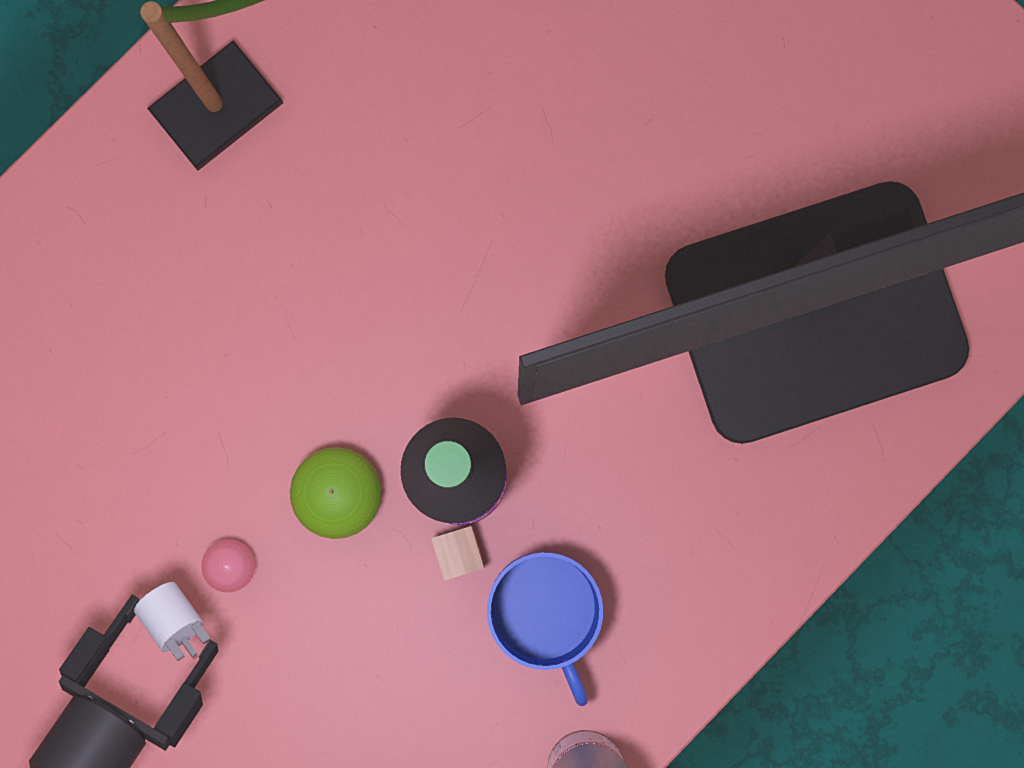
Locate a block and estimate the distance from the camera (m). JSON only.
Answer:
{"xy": [458, 553], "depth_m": 1.459}

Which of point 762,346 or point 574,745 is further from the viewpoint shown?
point 762,346

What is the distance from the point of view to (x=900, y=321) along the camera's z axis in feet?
4.966

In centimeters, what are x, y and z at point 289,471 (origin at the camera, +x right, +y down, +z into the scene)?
(-18.2, 7.2, 151.3)

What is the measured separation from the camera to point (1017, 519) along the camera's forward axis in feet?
7.895

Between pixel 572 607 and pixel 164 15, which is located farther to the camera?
pixel 572 607

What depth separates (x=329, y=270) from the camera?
1527mm

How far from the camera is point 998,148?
1.535 metres

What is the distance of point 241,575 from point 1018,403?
1298 millimetres

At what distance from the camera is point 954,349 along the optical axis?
151.2cm

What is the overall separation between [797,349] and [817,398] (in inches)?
1.70

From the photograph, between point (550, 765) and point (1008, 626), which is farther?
point (1008, 626)

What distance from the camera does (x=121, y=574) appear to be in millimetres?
1507

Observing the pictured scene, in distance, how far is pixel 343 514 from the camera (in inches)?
56.99

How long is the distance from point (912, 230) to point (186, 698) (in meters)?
0.606

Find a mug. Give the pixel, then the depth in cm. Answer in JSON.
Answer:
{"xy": [546, 614], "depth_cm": 150.0}

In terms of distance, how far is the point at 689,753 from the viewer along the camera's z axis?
7.814ft

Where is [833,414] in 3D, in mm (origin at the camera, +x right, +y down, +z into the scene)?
(262, 25, 1508)

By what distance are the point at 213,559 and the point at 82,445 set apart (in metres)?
0.153
